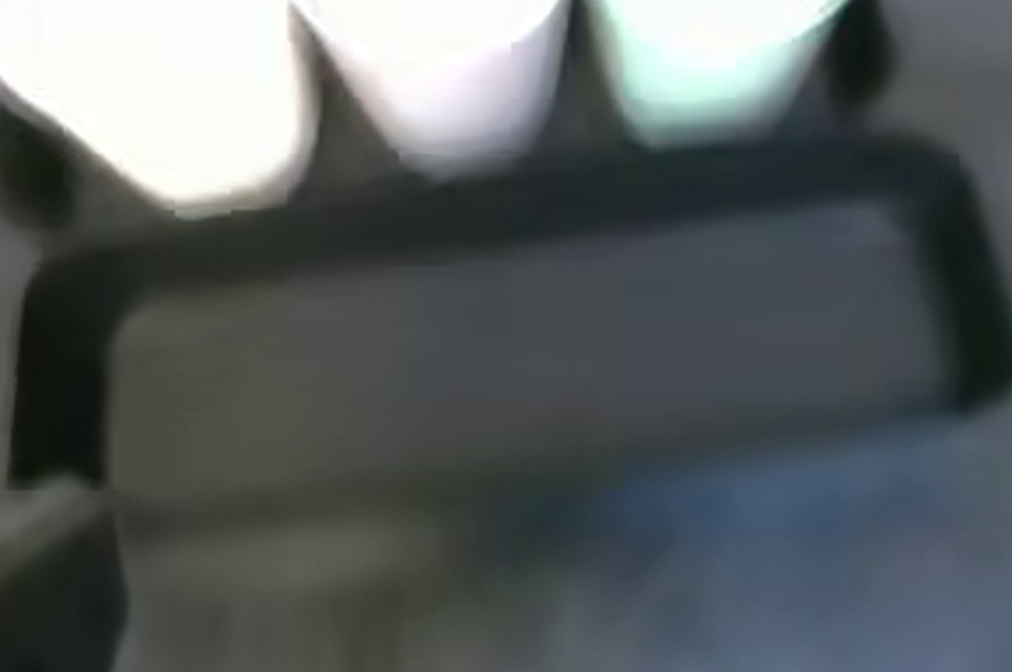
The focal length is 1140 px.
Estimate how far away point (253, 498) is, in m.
0.32
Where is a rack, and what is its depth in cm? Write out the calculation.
Pixel: (520, 309)
Endpoints: (14, 379), (993, 253)
Size in pixels = sqrt((993 - 14)**2 + (379 - 253)**2) = 987 px
Actual size ~ 28.7 cm
Depth = focal length * actual size / size in pixels = 1140 * 28.7 / 987 = 33.1 cm
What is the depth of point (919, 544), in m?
0.32
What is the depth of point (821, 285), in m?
0.35
